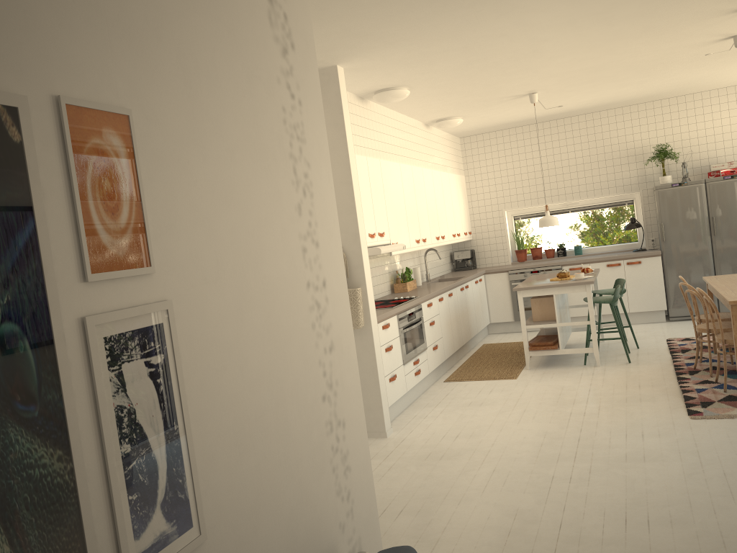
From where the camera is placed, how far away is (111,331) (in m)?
1.02

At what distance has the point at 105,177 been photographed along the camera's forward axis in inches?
40.9

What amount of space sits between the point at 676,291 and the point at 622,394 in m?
3.46

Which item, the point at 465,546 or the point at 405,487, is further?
the point at 405,487

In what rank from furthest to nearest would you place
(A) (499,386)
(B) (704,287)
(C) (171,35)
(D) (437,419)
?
1. (B) (704,287)
2. (A) (499,386)
3. (D) (437,419)
4. (C) (171,35)

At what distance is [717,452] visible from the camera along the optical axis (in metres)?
3.84

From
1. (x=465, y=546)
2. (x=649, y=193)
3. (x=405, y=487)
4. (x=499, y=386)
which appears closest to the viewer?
(x=465, y=546)

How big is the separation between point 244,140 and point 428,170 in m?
6.52

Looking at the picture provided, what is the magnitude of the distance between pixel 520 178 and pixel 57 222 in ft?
29.0

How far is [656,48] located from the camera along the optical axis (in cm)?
568

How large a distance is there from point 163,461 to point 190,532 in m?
0.15

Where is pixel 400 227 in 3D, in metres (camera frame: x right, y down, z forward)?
(0.33, -0.46, 6.64)

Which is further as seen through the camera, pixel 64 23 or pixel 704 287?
pixel 704 287

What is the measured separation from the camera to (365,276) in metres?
4.94

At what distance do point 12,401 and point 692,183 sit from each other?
28.0 ft

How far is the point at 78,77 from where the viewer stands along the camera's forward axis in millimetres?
1019

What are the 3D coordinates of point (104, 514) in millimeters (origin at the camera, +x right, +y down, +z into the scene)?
(-403, 370, 975)

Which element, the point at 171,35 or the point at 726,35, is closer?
the point at 171,35

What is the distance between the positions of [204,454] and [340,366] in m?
0.62

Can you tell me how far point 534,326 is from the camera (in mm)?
6574

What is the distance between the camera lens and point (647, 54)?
5847 mm

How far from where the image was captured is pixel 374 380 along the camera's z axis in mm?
4983

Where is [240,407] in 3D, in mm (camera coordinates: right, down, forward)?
(-266, 283, 1327)
